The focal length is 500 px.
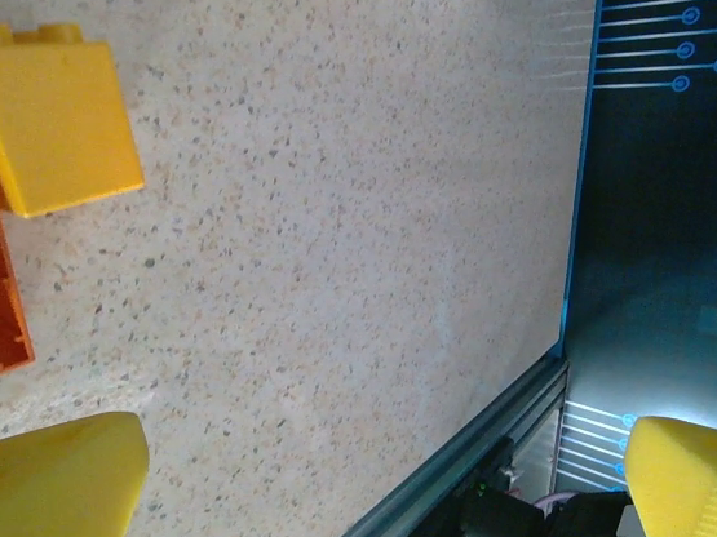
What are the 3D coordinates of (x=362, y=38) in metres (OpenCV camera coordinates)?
(0.002, -0.117, 0.252)

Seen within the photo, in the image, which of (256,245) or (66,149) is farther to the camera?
(256,245)

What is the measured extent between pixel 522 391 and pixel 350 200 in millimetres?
393

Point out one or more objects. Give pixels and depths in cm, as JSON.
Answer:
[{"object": "yellow lego", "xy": [53, 116], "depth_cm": 12.2}]

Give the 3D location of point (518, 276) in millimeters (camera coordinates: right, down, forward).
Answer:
(155, 8, 482)

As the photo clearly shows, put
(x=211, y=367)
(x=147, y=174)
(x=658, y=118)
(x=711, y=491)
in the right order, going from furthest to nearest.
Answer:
(x=658, y=118) > (x=211, y=367) > (x=147, y=174) > (x=711, y=491)

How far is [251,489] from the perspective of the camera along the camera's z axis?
0.794 feet

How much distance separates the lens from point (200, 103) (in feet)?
0.61

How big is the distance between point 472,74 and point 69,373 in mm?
303

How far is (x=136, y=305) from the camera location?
7.13 inches

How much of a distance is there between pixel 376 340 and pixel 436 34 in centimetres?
19.1

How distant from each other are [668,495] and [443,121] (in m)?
0.28

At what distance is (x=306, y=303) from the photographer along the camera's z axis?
0.25m

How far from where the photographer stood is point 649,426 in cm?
8.5

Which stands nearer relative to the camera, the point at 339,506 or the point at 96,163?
the point at 96,163

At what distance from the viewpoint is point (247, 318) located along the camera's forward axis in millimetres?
223

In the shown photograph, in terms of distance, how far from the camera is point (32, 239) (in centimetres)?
15.2

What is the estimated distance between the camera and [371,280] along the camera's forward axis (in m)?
0.29
